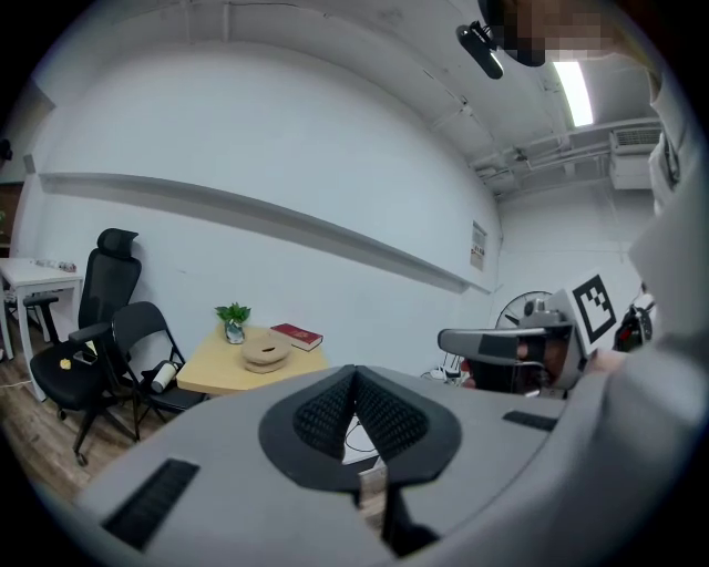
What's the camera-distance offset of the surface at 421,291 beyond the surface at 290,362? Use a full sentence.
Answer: Subtracting the depth of the surface at 290,362 from that of the surface at 421,291 gives 0.92 m.
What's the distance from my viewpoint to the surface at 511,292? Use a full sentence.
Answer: From where the picture was taken, the surface at 511,292 is about 2.04 m away.
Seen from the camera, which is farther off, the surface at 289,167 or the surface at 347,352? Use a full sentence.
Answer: Of the surface at 289,167 and the surface at 347,352, the one with the larger depth is the surface at 347,352.
